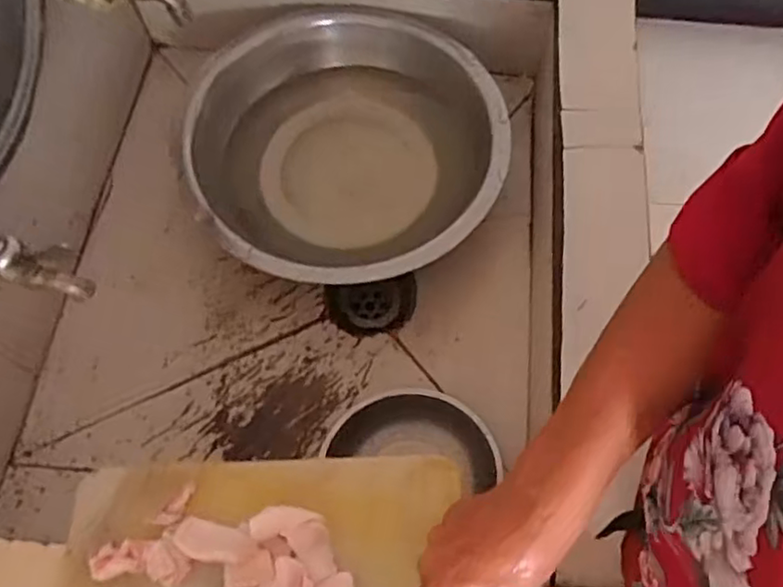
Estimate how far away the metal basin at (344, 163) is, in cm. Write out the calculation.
Opposite edges: (181, 147), (510, 147)
True size ~ 41.6 cm
Apparent size = 510 - 181 = 329 px
Focal length ~ 650 px
Depth = focal length * true size / apparent size = 650 * 41.6 / 329 = 82.2 cm
